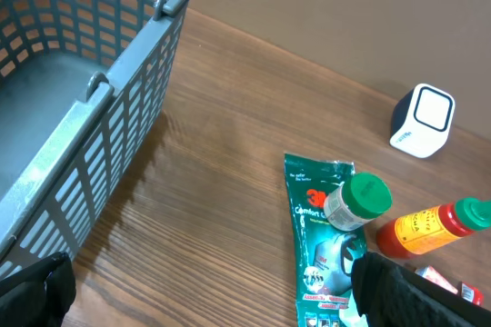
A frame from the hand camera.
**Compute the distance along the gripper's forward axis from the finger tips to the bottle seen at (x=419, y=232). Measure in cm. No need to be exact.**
26 centimetres.

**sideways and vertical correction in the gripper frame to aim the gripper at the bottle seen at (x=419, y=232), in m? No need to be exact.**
Right 0.29 metres and down 0.20 metres.

